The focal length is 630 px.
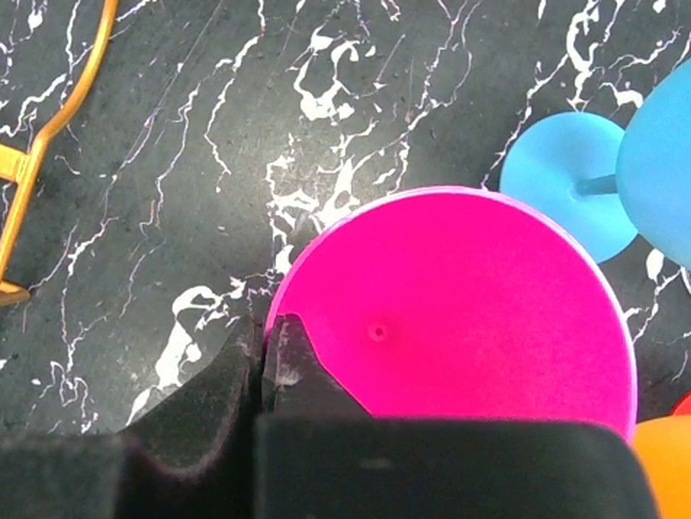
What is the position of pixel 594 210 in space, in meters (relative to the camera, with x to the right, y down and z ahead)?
(0.119, -0.024, 0.311)

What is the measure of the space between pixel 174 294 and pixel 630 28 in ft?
0.834

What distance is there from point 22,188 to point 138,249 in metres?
0.065

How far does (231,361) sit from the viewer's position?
10.8 centimetres

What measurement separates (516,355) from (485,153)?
0.156 m

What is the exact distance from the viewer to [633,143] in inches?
7.84

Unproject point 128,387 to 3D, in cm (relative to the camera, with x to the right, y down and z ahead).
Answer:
(-10.2, 6.0, 28.8)

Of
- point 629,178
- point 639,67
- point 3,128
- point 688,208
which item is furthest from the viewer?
point 639,67

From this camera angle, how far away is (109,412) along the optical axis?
0.287 meters

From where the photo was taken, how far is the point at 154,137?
0.285 m

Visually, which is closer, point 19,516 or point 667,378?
point 19,516

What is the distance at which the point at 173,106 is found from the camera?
286 mm

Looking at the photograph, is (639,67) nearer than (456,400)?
No

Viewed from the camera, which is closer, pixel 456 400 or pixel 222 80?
pixel 456 400

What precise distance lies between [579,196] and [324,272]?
0.190 metres

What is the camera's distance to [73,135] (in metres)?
0.280

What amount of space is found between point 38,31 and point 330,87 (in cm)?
13.6

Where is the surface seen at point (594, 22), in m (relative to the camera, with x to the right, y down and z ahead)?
(0.120, -0.115, 0.311)

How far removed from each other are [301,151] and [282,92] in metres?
0.029

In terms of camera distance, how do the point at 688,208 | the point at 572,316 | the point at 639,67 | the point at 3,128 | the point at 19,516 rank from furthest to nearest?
the point at 639,67
the point at 3,128
the point at 688,208
the point at 572,316
the point at 19,516

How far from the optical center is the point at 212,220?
0.951 ft

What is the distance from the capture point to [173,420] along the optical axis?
0.081 meters

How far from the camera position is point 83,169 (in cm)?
28.1
